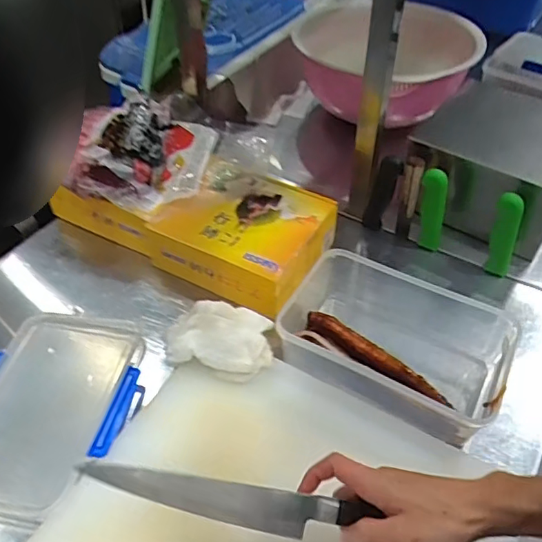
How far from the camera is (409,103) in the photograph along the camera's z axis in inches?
34.36

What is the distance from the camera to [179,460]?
1.858 ft

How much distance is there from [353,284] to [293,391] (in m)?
0.179

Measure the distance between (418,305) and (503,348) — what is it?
0.369 feet

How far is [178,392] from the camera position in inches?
23.63

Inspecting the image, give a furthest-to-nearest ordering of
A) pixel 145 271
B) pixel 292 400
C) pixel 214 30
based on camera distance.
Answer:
pixel 214 30 > pixel 145 271 > pixel 292 400

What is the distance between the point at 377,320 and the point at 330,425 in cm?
17.7

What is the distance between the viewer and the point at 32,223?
1.765 metres

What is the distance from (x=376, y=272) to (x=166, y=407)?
0.307 metres

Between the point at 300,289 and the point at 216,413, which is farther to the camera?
the point at 300,289

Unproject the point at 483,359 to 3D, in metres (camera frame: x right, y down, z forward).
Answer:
(0.265, 0.111, 0.659)

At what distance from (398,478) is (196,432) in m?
0.239

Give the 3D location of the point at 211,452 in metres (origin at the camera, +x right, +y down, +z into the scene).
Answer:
(-0.064, 0.196, 0.569)

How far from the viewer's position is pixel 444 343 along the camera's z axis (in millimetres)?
681

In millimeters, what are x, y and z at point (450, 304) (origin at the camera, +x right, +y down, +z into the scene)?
(228, 42, 670)

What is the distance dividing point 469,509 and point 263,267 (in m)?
0.356

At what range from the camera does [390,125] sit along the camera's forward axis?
37.49 inches

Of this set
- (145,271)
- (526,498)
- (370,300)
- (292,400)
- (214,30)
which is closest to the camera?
(526,498)

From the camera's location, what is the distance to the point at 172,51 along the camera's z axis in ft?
2.625

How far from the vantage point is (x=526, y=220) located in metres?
0.738

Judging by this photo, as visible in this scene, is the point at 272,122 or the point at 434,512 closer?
the point at 434,512

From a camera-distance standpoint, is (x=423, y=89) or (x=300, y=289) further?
(x=423, y=89)

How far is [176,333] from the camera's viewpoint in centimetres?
61.8
